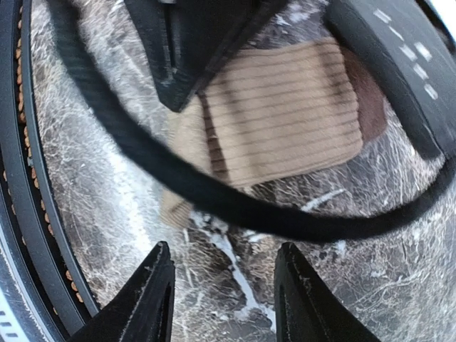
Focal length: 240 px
Operator: remaining end effector advance to the sock at 285,115?
Robot: 3.3 in.
Operator: Does the sock at 285,115 lie on the left-hand or right-hand side of the gripper?
Robot: Going by the photo, right.
